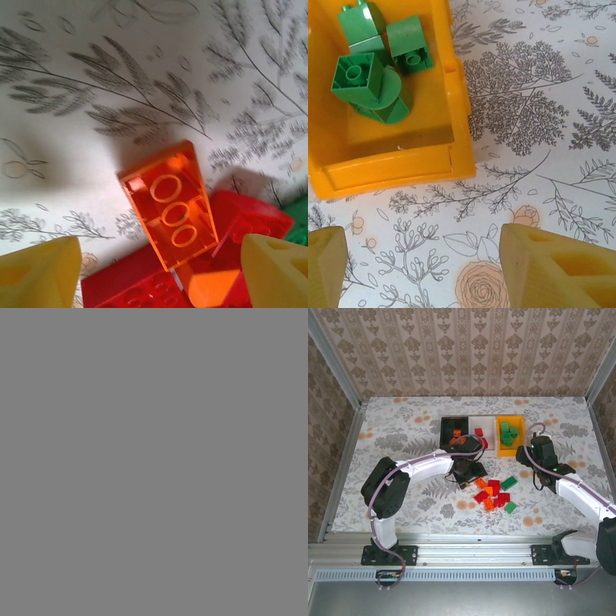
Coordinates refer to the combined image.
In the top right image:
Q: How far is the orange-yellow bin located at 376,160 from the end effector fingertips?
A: Approx. 11.7cm.
